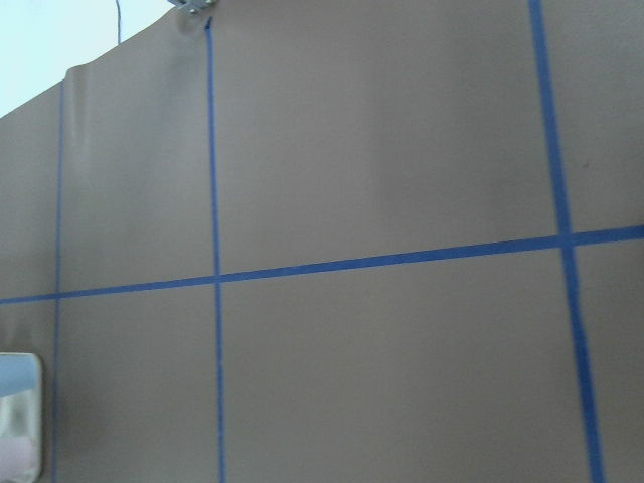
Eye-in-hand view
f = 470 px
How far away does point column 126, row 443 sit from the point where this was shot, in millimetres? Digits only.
657
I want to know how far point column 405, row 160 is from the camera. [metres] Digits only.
0.451
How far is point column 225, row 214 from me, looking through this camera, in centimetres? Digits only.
58.5
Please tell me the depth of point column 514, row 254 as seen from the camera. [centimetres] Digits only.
38.6
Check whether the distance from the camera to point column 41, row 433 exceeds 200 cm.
no
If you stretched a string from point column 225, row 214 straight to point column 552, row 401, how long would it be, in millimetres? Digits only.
407
